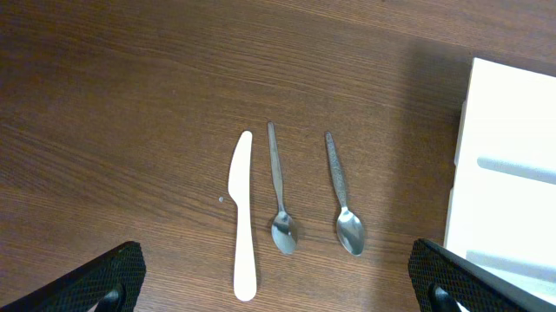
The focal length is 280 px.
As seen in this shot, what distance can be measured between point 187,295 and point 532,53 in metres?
0.494

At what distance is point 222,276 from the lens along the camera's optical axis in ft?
0.937

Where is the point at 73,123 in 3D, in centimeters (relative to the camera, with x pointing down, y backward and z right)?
(-3.7, -30.9, -22.8)

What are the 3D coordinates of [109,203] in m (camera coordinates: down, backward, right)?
(0.049, -0.295, -0.178)

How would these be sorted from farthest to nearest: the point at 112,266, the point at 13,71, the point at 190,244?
the point at 13,71
the point at 190,244
the point at 112,266

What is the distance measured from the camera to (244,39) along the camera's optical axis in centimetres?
33.8

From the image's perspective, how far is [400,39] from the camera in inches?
13.61

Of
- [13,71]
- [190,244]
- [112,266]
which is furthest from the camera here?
[13,71]

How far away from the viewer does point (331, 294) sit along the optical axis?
0.287 metres

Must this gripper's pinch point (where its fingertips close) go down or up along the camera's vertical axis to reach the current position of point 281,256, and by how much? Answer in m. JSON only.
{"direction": "down", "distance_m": 0.069}

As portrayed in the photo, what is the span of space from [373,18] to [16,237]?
46.8cm

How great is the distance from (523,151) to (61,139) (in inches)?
20.17

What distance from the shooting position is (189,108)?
0.318 meters

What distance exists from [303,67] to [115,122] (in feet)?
0.732

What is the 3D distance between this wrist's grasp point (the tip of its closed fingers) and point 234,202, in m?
0.211

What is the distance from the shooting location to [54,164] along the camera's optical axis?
0.300m

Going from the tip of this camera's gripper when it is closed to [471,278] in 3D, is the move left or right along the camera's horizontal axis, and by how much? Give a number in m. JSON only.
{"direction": "right", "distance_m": 0.047}

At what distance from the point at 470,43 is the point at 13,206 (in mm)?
553

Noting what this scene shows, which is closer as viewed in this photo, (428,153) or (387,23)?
(428,153)

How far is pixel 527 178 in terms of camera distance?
0.312 meters

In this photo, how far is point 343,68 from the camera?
1.100 ft

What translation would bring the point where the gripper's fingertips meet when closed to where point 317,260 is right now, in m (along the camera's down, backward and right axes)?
(0.074, -0.197, 0.041)

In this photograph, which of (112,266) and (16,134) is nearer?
(112,266)

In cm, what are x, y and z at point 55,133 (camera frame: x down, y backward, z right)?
(-2.5, -30.6, -24.6)

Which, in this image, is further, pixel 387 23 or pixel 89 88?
pixel 387 23

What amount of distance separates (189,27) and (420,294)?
354mm

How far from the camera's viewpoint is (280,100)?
32.4 cm
